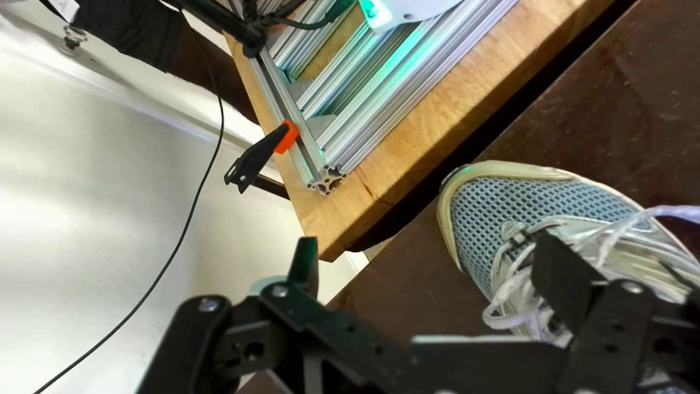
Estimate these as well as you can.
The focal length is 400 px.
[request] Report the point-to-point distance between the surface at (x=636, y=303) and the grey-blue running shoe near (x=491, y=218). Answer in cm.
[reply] Roughly 14.5 cm.
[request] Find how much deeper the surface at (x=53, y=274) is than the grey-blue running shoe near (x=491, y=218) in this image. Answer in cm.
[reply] Something like 35.7 cm.
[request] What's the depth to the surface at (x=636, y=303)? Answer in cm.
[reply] Approximately 10.6 cm.
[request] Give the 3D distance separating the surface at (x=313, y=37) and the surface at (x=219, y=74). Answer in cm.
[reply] Looks like 75.5 cm.
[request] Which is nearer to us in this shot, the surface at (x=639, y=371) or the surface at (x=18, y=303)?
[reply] The surface at (x=639, y=371) sits closer.
